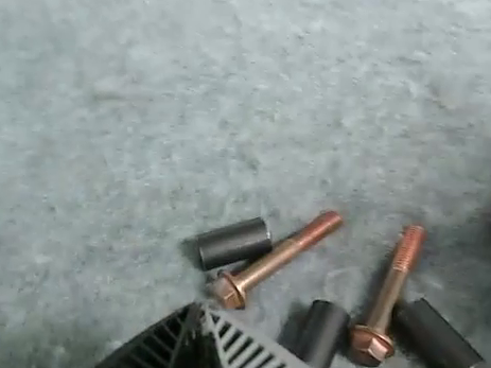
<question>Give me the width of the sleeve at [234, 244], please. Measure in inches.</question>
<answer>About 0.7 inches, judging by the image.</answer>
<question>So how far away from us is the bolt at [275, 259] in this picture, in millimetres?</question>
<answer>216 millimetres, roughly.</answer>
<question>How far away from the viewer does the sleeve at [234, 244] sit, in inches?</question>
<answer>The sleeve at [234, 244] sits about 8.5 inches away.</answer>
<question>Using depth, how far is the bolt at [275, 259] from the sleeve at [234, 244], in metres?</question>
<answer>Somewhere around 0.019 metres.</answer>
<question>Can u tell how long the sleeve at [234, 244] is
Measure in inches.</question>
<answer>around 1.3 inches</answer>
